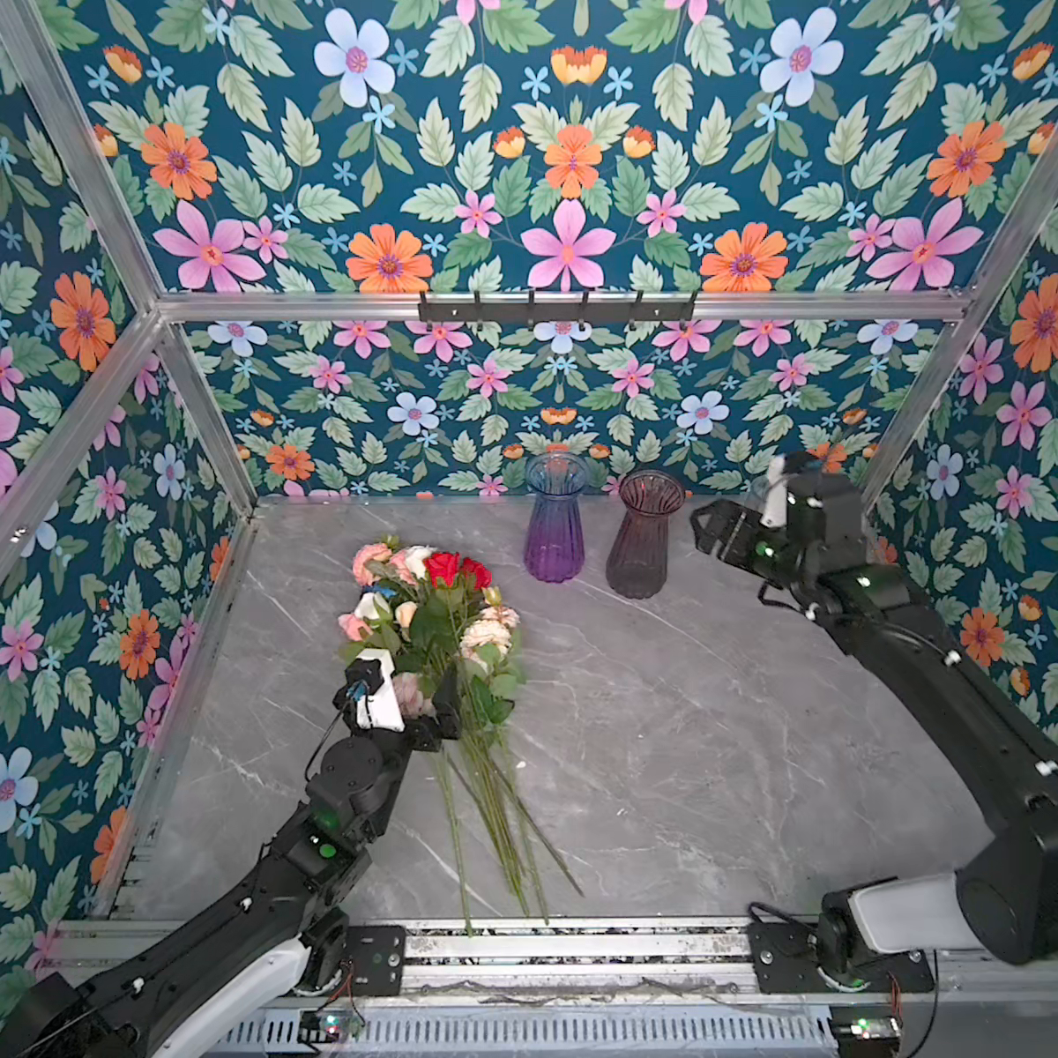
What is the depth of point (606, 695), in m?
0.973
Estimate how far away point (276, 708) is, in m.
0.959
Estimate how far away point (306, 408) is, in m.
1.101
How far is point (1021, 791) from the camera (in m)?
0.431
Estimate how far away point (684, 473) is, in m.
1.220
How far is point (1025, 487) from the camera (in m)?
0.871
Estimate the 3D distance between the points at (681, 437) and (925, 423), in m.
0.400
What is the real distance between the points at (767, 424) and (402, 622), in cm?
71.4
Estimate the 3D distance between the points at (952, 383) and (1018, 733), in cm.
76.1
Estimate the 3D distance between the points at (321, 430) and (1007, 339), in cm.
106.2
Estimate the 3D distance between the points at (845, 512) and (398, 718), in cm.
49.2
